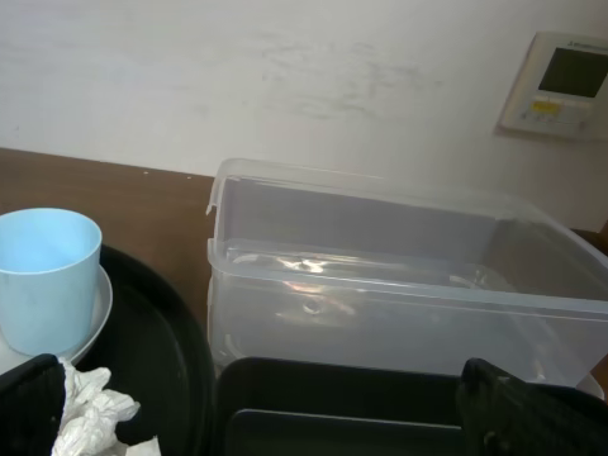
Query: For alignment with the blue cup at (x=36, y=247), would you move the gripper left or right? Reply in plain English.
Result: Left, that's it.
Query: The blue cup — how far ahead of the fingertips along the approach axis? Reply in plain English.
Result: 7.6 inches.
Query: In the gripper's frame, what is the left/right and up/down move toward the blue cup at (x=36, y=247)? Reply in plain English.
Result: Move the gripper 6.4 inches to the left and 2.6 inches down.
